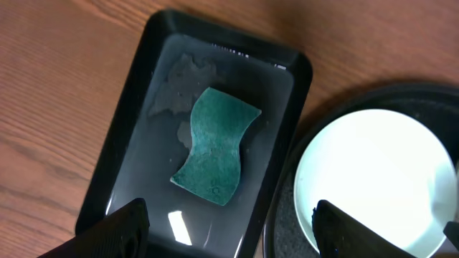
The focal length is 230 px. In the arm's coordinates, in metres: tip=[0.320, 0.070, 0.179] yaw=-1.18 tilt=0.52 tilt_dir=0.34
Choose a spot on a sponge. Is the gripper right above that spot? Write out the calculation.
Sponge: at (214, 146)
Spot straight below the gripper: (225, 170)
Gap right in the image ≈ -0.012 m
Gap up in the image ≈ 0.026 m
Image right, in the arm's axes = (cos(yaw), sin(yaw)) = (cos(-1.18), sin(-1.18)) = (0.381, -0.925)
Image up, in the arm's axes = (-sin(yaw), cos(yaw)) = (0.925, 0.381)
Move = gap right × image right + gap up × image up = -0.012 × (0.381, -0.925) + 0.026 × (0.925, 0.381) = (0.019, 0.021) m
New position = tip + move = (0.320, 0.070) + (0.019, 0.021) = (0.339, 0.091) m
Distance to move = √(0.019² + 0.021²) = 0.028 m
Lined up (within 0.02 m)? 0.028 ≥ 0.02, so no
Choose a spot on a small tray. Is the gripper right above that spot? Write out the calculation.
Small tray: at (126, 143)
Spot straight below the gripper: (225, 170)
Gap right in the image ≈ -0.118 m
Gap up in the image ≈ 0.028 m
Image right, in the arm's axes = (cos(yaw), sin(yaw)) = (cos(-1.18), sin(-1.18)) = (0.381, -0.925)
Image up, in the arm's axes = (-sin(yaw), cos(yaw)) = (0.925, 0.381)
Move = gap right × image right + gap up × image up = -0.118 × (0.381, -0.925) + 0.028 × (0.925, 0.381) = (-0.019, 0.120) m
New position = tip + move = (0.320, 0.070) + (-0.019, 0.120) = (0.301, 0.190) m
Distance to move = √((-0.019)² + 0.120²) = 0.121 m
Lined up (within 0.02 m)? 0.121 ≥ 0.02, so no
